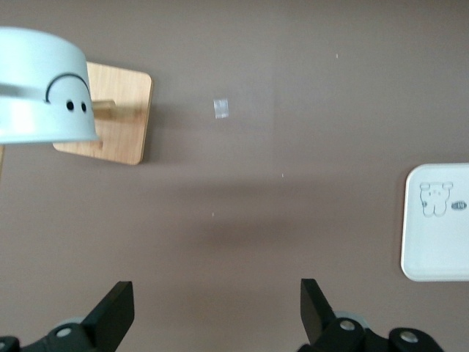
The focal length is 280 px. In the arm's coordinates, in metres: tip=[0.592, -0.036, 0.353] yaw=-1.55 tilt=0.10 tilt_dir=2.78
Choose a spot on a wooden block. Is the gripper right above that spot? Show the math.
Wooden block: pixel (121, 120)
Spot straight below the gripper: (238, 178)
Offset right in the picture ~ -0.205 m
Offset up in the picture ~ 0.108 m
Picture right, in the arm's axes = (cos(yaw), sin(yaw)) = (cos(-1.55), sin(-1.55)) = (0.021, -1.000)
Picture up, in the arm's axes = (-sin(yaw), cos(yaw)) = (1.000, 0.021)
Move = offset right * picture right + offset up * picture up = -0.205 * (0.021, -1.000) + 0.108 * (1.000, 0.021) = (0.104, 0.207) m
Goal = tip + move = (0.592, -0.036) + (0.104, 0.207) = (0.696, 0.171) m
Distance to move = sqrt(0.104**2 + 0.207**2) = 0.232 m
Lined up (within 0.02 m)? 0.232 >= 0.02, so no
